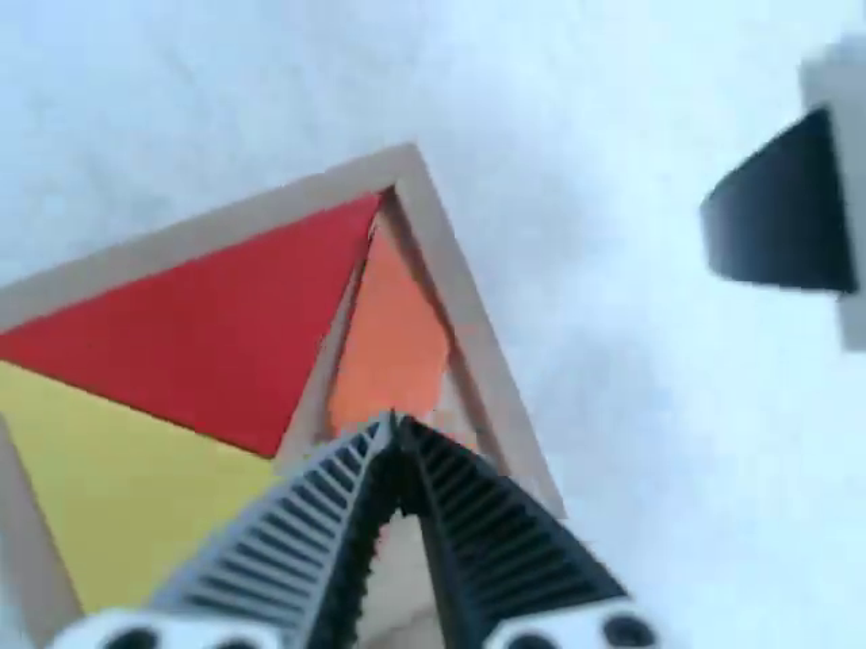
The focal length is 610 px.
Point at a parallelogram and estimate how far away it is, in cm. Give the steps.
Pixel: (394, 346)
Opposite edges: (350, 322), (451, 348)
Size in the image = √((451 − 350)² + (348 − 322)²) = 104 px
Physical size ≈ 2.5 cm
Distance from the camera = focal length × physical size / size in the image = 610 × 2.5 / 104 = 14.7 cm
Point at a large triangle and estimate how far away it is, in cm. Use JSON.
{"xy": [203, 325], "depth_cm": 13.6}
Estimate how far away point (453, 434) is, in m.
0.15
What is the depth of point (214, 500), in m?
0.13
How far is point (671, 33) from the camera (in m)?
0.17
